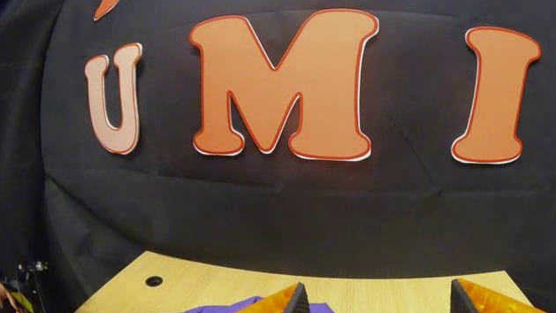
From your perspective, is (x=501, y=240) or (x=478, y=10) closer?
(x=478, y=10)

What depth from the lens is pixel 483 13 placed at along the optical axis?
356 mm

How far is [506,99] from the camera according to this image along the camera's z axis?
394 mm

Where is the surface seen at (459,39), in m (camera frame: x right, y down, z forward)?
(0.299, -0.247, 0.387)

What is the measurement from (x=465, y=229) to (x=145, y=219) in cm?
83.9

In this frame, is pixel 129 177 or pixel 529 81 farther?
pixel 129 177

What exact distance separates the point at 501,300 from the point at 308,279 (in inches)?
26.30

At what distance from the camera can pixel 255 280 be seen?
2.290 feet

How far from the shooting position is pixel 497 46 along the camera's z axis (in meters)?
0.366

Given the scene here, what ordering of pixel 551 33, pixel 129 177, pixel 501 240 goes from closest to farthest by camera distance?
pixel 551 33, pixel 501 240, pixel 129 177

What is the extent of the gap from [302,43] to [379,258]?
55.7 cm

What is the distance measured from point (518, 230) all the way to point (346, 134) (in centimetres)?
51.2

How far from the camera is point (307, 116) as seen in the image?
1.635 feet

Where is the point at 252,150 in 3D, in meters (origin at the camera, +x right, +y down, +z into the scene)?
(-0.051, -0.013, 0.557)

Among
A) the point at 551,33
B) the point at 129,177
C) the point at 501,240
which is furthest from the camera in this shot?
the point at 129,177

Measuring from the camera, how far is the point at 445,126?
0.449 m

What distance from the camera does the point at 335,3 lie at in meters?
0.429

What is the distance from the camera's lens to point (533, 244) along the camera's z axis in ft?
1.567

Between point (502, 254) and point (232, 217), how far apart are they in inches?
27.28

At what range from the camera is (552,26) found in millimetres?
307

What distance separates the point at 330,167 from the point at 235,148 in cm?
19.1

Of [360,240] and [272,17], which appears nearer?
[272,17]

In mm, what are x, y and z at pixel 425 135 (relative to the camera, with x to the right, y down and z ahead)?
(266, -46, 465)
